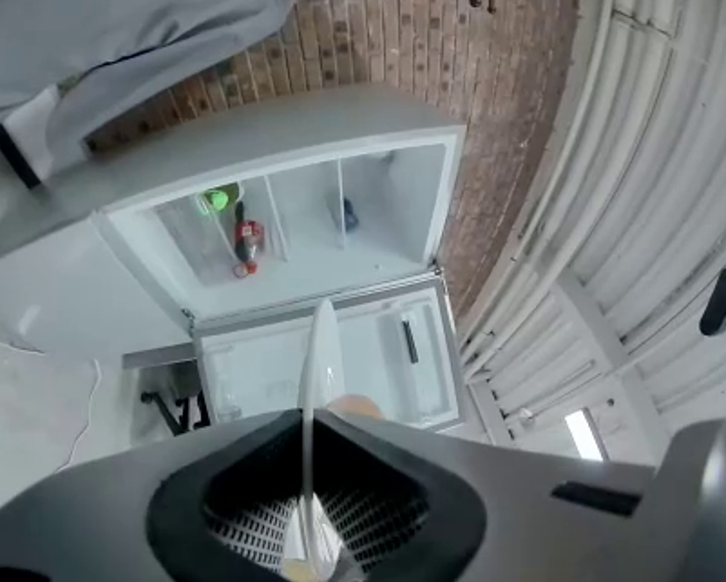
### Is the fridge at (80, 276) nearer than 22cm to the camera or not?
no

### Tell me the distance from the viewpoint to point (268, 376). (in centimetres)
~71.6cm

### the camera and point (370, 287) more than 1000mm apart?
no

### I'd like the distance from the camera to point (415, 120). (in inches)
~21.6in

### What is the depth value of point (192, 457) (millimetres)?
~60mm

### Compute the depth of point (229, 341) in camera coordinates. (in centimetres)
~70.6cm

